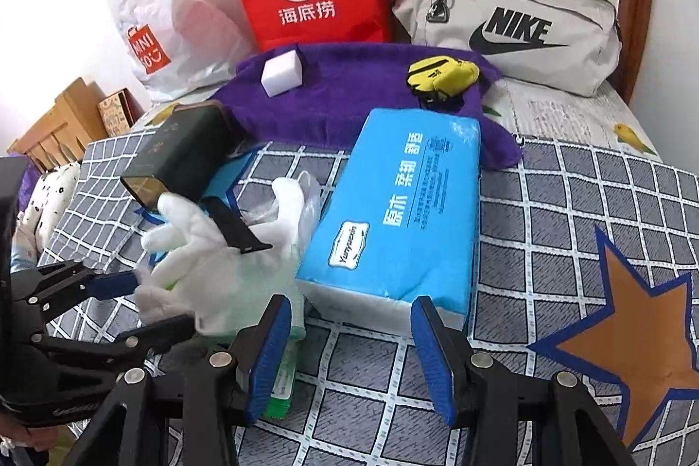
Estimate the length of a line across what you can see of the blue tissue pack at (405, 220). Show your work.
Physical size ≈ 8.5 cm
Opposite edges: (328, 207), (478, 234)
Size in the image = √((478 − 328)² + (234 − 207)²) = 152 px
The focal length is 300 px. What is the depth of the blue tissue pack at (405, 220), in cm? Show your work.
Distance = focal length × physical size / size in the image = 300 × 8.5 / 152 = 16.8 cm
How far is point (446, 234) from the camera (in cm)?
14.5
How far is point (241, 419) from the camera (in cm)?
6.2
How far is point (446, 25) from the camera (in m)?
0.323
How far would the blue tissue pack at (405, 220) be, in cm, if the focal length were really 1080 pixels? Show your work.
Distance = focal length × physical size / size in the image = 1080 × 8.5 / 152 = 60.4 cm
